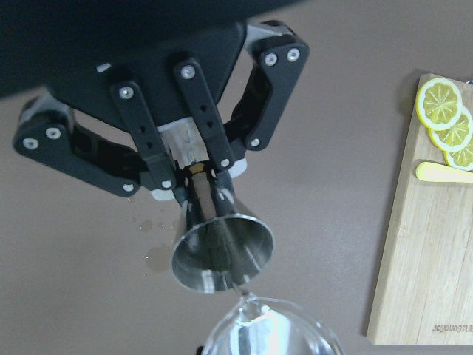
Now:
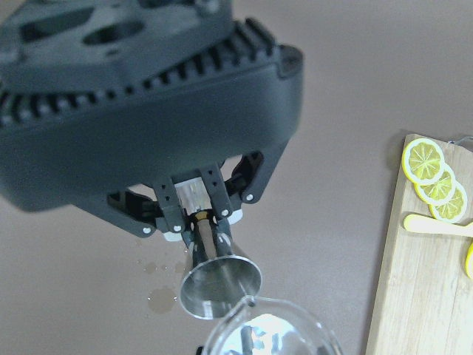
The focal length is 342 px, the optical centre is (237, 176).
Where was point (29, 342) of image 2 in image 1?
[22, 306]
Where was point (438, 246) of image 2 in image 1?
[451, 195]
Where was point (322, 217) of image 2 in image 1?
[328, 167]
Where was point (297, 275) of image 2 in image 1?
[302, 229]
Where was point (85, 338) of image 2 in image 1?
[81, 299]
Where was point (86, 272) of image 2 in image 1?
[77, 232]
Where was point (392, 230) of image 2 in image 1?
[403, 179]
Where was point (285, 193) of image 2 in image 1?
[289, 142]
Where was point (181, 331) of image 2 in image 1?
[182, 289]
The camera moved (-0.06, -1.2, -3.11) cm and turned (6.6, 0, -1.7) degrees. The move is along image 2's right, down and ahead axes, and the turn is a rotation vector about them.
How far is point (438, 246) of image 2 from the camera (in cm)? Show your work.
Match in image 1: (451, 195)
Lens distortion: small
Corrected for the turn = (451, 195) rotated by (-6.6, 0, 1.7) degrees = (453, 241)
Parallax in x = 453 - 438 = 15 px
Pixels from centre = 453 - 237 = 216 px
Depth = (focal length · move right - pixels from centre · move ahead) / parallax = (342 · (-0.06) - 216 · (-3.11)) / 15 = (-20.52 - (-671.76)) / 15 = 651.24 / 15 = 43.4 cm
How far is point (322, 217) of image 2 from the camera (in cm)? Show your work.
Match in image 1: (328, 167)
Lens distortion: small
Corrected for the turn = (328, 167) rotated by (-6.6, 0, 1.7) degrees = (328, 209)
Parallax in y = 209 - 217 = -8 px, too small to triangulate
Depth ≈ 42.0 cm
